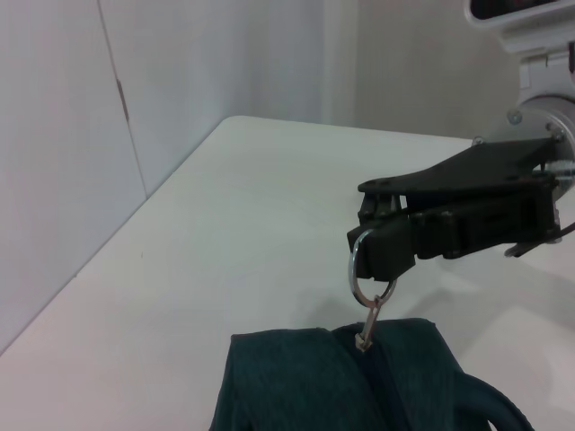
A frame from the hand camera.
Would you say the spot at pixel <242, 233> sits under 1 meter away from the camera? Yes
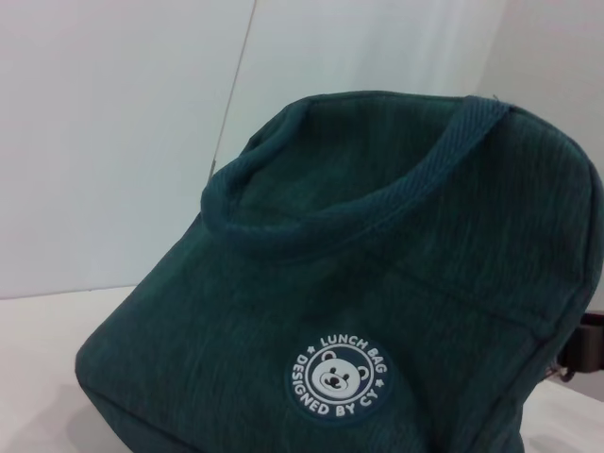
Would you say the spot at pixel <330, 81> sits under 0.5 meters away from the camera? No
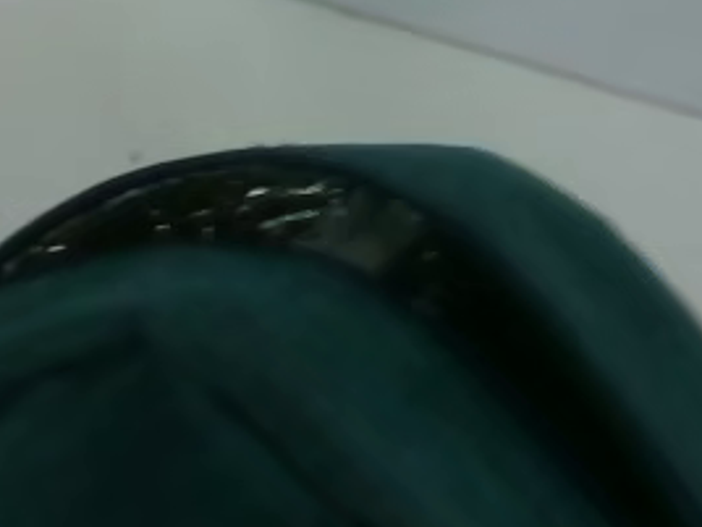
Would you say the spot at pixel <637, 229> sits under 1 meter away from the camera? Yes
